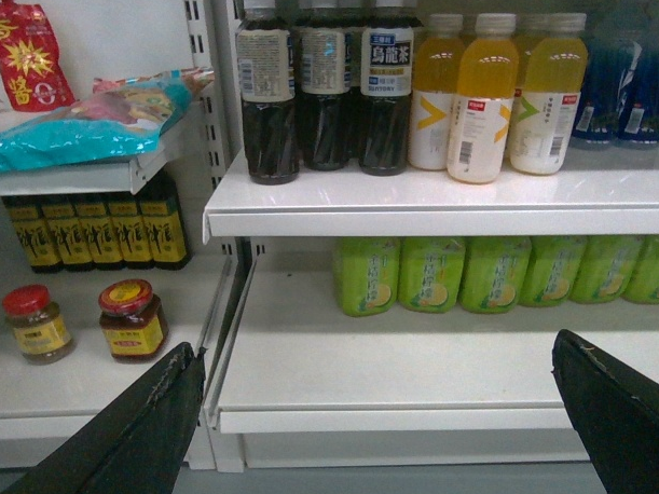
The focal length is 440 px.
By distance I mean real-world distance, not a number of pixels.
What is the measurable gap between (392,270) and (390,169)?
18.7 centimetres

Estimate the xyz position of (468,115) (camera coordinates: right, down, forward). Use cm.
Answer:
(16.1, -15.2, 50.4)

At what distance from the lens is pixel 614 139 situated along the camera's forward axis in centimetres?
67.3

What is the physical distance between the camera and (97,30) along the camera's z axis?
70.8 cm

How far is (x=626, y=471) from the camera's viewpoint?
7.8 cm

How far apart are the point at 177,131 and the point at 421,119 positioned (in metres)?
0.33

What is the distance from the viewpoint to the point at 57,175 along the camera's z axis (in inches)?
17.59

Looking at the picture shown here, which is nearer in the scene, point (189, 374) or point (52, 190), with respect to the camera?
point (189, 374)

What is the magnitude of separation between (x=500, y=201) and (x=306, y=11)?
0.32m

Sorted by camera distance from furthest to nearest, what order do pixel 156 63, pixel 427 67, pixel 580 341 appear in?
pixel 156 63
pixel 427 67
pixel 580 341

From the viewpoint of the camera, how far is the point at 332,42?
517mm

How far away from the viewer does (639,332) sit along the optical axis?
68.7 centimetres

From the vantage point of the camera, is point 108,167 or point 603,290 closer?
point 108,167

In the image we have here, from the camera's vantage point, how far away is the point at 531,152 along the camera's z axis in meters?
0.55

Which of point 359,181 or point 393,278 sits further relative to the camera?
point 393,278

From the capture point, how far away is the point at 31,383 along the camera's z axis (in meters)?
0.62

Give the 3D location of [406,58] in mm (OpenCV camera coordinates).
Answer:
(89, -220, 509)

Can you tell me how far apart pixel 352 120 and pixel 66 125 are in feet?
1.09

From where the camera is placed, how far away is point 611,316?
2.371ft

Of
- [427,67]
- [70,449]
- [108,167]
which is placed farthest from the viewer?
[427,67]

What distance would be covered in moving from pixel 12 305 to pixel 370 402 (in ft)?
1.68

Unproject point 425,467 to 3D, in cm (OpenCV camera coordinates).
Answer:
(15.4, 35.6, 69.0)

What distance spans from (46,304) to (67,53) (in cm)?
41.1
